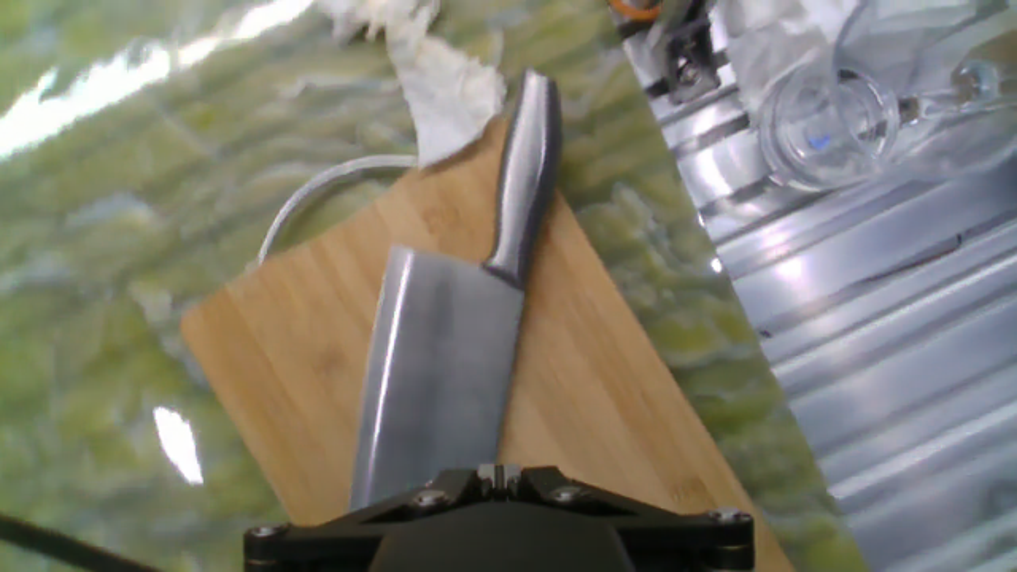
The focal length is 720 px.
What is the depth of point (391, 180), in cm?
43.9
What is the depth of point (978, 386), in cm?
42.9
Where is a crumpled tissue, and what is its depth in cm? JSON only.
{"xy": [429, 72], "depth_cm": 42.2}
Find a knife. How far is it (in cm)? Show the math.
Location: (445, 366)
Opposite edges: (385, 278), (524, 307)
Size in pixels = sqrt((524 - 385)^2 + (307 - 278)^2) = 142 px
Actual size: about 8.2 cm
Distance from the camera = focal length * actual size / size in pixels = 720 * 8.2 / 142 = 41.6 cm
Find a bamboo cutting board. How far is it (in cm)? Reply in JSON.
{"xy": [596, 382], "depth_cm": 41.9}
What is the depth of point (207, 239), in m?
0.445
